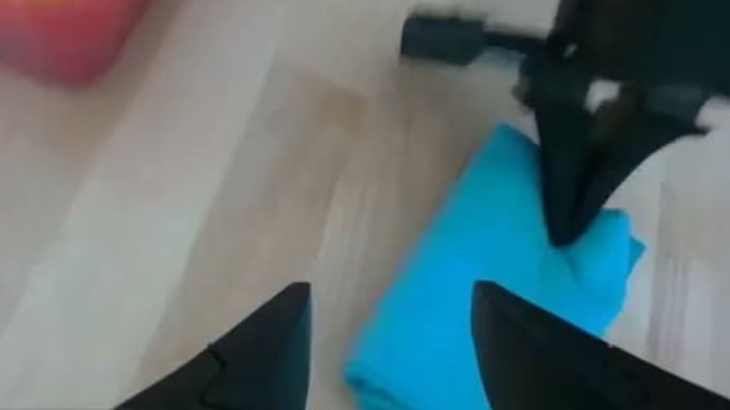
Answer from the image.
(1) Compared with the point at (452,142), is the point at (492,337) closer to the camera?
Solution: yes
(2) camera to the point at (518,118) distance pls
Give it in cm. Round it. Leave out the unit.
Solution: 28
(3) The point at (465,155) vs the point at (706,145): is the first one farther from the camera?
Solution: no
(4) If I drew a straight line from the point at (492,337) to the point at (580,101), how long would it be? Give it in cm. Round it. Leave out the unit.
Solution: 15
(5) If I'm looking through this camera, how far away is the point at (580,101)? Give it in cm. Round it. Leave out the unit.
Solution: 22
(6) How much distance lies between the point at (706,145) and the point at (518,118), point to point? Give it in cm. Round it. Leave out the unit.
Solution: 15
